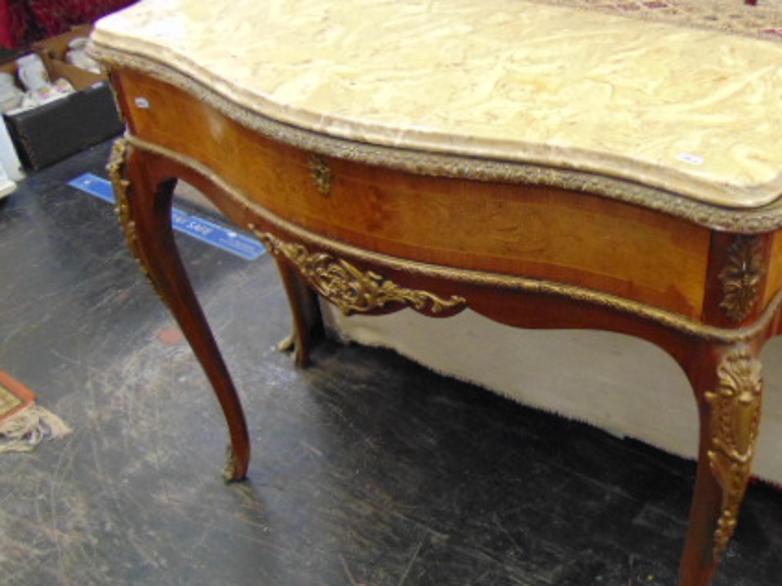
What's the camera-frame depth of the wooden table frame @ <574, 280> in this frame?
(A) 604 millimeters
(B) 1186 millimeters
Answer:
B
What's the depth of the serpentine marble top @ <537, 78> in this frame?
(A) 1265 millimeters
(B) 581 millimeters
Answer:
A
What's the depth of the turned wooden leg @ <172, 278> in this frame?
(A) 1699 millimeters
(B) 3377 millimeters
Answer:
A
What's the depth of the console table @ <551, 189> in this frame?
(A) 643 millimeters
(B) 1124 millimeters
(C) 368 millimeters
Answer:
B
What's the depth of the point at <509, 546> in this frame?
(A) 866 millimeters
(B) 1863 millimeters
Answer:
B
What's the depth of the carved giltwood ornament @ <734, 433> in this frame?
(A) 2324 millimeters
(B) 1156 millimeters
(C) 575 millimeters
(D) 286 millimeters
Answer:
B
